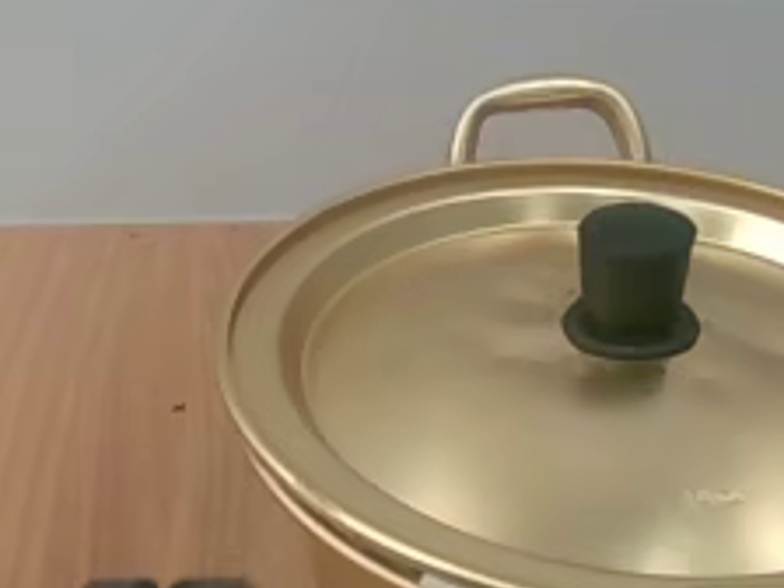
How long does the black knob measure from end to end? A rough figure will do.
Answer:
approx. 3 centimetres
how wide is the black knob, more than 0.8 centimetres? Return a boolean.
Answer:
true
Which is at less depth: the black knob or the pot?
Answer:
the pot
